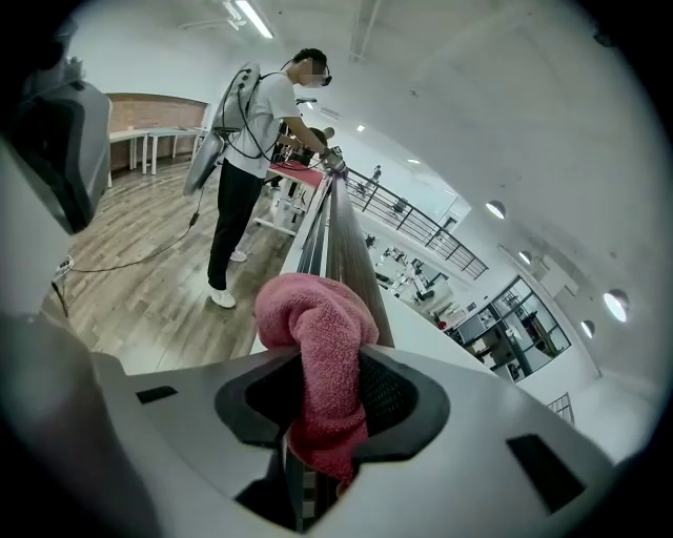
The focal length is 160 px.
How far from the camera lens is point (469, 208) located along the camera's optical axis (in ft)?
14.782

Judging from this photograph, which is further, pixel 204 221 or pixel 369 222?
pixel 369 222

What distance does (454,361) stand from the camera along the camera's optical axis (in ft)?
3.889

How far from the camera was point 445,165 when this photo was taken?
3483 mm

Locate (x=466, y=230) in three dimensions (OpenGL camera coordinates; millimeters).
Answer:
(5075, 1390, -4988)

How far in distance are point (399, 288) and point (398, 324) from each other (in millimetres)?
4990

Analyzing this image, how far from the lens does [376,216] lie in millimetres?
5259

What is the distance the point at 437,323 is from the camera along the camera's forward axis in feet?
23.566

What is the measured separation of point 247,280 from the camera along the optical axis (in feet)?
4.543

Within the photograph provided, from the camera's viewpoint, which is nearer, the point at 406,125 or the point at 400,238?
the point at 406,125

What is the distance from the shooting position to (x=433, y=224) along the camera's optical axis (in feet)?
16.444

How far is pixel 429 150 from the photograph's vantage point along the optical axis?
3.300 meters

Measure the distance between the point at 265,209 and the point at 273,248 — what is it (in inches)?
44.47

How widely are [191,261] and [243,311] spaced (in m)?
0.747

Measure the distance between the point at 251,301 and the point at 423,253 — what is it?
5.693 meters

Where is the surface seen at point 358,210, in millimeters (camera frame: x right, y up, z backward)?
(765, 1734, -4727)

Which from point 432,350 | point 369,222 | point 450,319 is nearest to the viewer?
point 432,350

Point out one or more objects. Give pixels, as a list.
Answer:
- pink cloth [317,340]
- handrail [351,263]
